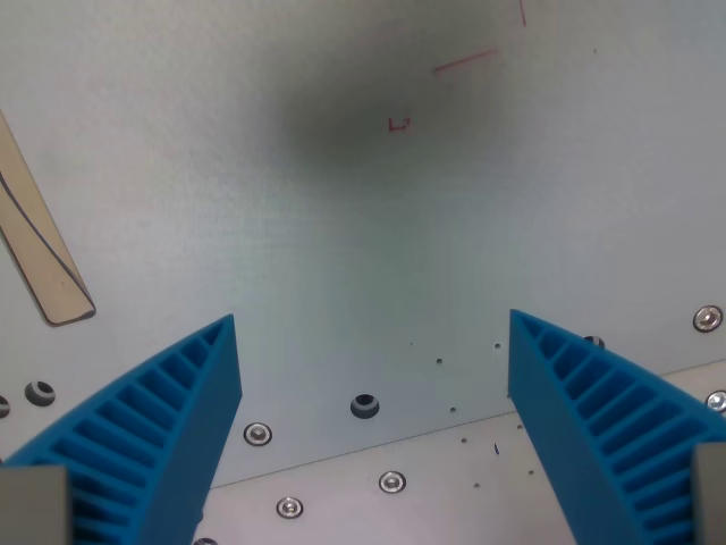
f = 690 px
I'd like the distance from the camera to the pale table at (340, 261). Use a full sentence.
The picture puts the pale table at (340, 261) at a depth of 0.327 m.
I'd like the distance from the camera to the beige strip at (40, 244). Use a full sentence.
The picture puts the beige strip at (40, 244) at a depth of 0.320 m.
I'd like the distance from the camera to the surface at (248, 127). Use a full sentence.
The picture puts the surface at (248, 127) at a depth of 0.300 m.
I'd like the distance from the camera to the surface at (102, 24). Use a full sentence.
The picture puts the surface at (102, 24) at a depth of 0.281 m.
